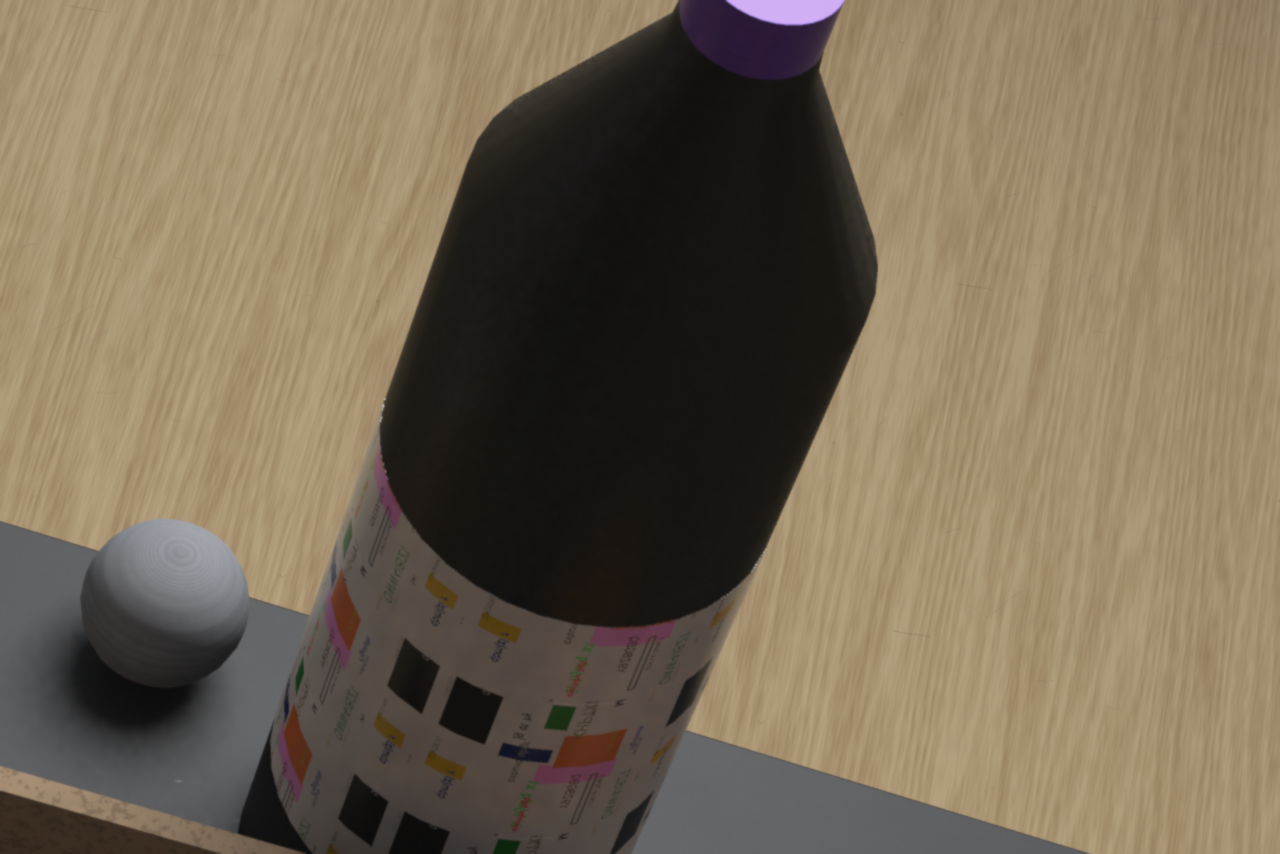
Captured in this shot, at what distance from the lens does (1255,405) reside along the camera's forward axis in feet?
8.12

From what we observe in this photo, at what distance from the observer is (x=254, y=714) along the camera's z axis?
4.382ft

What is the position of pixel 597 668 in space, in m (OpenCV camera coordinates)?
(-0.009, 0.051, 1.189)

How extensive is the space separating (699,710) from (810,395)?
1152 mm

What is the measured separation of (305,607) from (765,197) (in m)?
1.18

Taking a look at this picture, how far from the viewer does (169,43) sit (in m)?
2.44

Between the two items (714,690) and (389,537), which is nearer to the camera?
(389,537)

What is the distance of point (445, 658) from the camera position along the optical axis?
119.5cm

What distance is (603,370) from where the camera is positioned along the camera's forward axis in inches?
43.98

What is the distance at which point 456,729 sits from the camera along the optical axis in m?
1.21

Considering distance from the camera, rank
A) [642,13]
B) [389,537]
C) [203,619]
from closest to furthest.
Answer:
[389,537], [203,619], [642,13]

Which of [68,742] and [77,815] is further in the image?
[68,742]

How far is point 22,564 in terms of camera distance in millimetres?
1346

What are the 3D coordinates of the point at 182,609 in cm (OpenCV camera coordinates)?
(-10.7, 4.3, 130.5)

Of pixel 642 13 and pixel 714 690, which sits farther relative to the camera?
pixel 642 13

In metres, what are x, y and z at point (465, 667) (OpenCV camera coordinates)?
(-0.037, 0.051, 1.194)

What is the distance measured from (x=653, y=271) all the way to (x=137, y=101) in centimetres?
133.2

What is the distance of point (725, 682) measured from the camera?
2298 millimetres

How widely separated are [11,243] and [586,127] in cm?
126.1

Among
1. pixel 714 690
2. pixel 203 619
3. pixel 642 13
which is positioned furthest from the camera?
pixel 642 13

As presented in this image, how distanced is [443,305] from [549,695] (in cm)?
9.7

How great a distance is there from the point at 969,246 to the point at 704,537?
1340mm

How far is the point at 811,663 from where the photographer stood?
7.598ft
